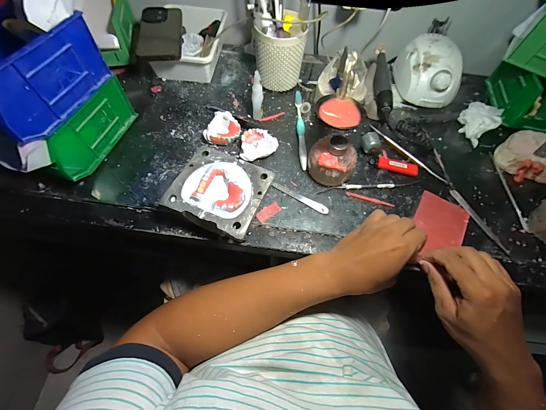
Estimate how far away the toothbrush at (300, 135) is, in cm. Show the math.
Opposite edges: (297, 90), (303, 171)
Physical span parallel to the image plane ≈ 15.4 cm
Span in the image = √((303 - 297)² + (171 - 90)²) = 81 px
Focal length ≈ 250 px
Distance from the camera = focal length · physical span / span in the image = 250 · 15.4 / 81 = 47.5 cm
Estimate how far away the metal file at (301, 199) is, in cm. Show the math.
Opposite edges: (273, 182), (328, 212)
Physical span parallel to the image plane ≈ 10.2 cm
Span in the image = √((328 - 273)² + (212 - 182)²) = 63 px
Distance from the camera = focal length · physical span / span in the image = 250 · 10.2 / 63 = 40.5 cm
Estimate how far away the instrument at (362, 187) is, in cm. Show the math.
Opposite edges: (322, 190), (418, 182)
Physical span parallel to the image plane ≈ 16.3 cm
Span in the image = √((418 - 322)² + (190 - 182)²) = 96 px
Distance from the camera = focal length · physical span / span in the image = 250 · 16.3 / 96 = 42.4 cm
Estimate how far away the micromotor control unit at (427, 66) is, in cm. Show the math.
Opposite edges: (427, 33), (427, 108)
Physical span parallel to the image plane ≈ 15.4 cm
Span in the image = 108 - 33 = 75 px
Distance from the camera = focal length · physical span / span in the image = 250 · 15.4 / 75 = 51.3 cm
